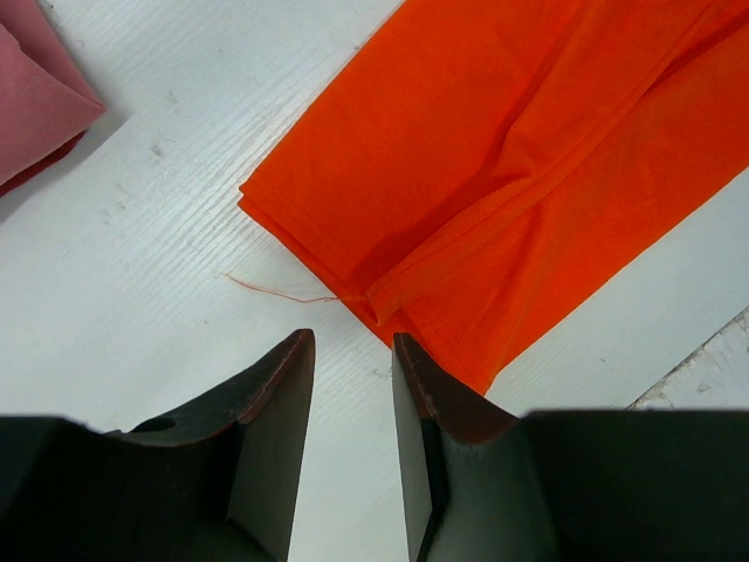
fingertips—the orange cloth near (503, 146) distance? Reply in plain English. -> Measured at the fingertips, my distance to the orange cloth near (503, 146) is 0.168 meters.
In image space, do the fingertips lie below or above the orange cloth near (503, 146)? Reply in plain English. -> In the frame, the fingertips are below the orange cloth near (503, 146).
